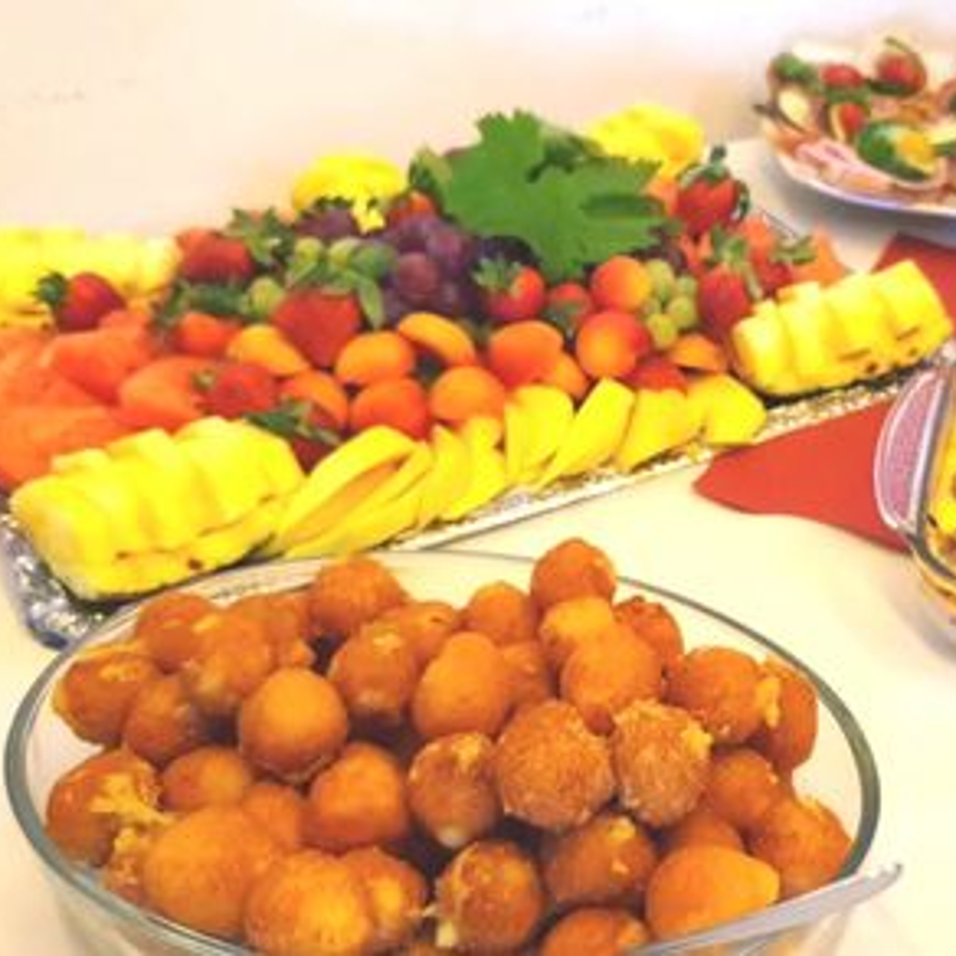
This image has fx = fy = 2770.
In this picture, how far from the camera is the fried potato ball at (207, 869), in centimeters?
85.2 cm
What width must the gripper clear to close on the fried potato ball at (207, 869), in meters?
0.038 m
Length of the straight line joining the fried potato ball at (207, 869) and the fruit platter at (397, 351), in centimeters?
34.9 cm
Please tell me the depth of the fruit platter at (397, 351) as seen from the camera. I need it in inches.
45.4 in
